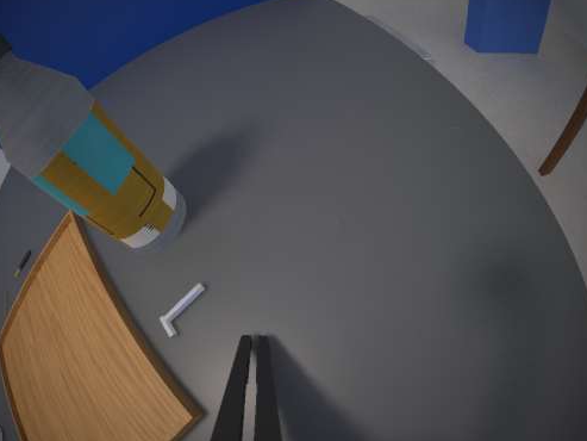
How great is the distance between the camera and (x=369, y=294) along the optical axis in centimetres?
14.0

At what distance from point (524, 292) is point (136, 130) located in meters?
0.414

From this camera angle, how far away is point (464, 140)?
176 millimetres

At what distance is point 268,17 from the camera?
391mm

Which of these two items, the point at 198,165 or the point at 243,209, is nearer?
the point at 243,209

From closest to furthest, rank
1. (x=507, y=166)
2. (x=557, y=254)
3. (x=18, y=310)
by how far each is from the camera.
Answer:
(x=557, y=254), (x=507, y=166), (x=18, y=310)

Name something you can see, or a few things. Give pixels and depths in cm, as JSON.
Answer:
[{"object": "tray", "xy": [85, 380], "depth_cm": 14.0}, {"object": "bottle", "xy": [75, 149], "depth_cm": 10.1}, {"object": "hex key", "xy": [179, 308], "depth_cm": 15.4}]

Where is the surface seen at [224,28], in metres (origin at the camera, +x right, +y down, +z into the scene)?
(-0.127, -0.377, 0.414)

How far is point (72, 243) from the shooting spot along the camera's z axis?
216 millimetres

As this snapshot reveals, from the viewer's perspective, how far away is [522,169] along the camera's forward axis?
0.153 meters

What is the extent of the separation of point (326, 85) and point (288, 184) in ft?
0.408

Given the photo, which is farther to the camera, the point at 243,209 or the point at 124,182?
the point at 243,209

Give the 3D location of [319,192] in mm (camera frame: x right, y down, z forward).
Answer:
(18, -19, 180)

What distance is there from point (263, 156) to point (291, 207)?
0.183ft

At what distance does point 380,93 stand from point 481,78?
5.672 ft

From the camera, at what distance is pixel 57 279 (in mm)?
197

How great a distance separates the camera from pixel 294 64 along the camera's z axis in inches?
10.71

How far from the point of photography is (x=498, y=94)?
1.157 m
